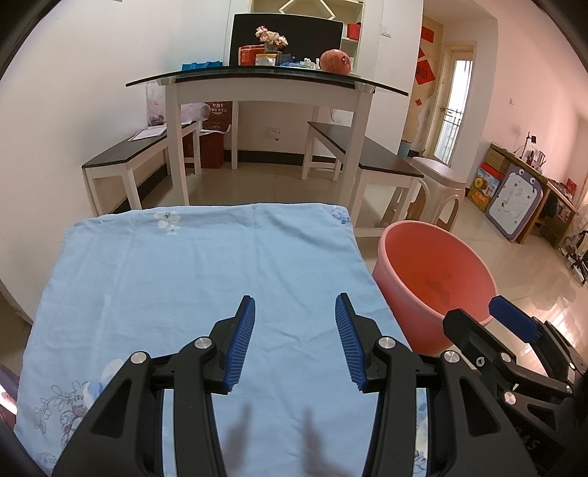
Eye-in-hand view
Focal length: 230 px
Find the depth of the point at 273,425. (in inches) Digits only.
5.7
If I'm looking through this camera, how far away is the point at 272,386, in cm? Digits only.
17.5
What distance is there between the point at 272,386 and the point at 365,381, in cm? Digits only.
14.7
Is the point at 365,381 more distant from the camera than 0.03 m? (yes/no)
yes
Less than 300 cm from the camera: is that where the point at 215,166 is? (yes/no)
yes
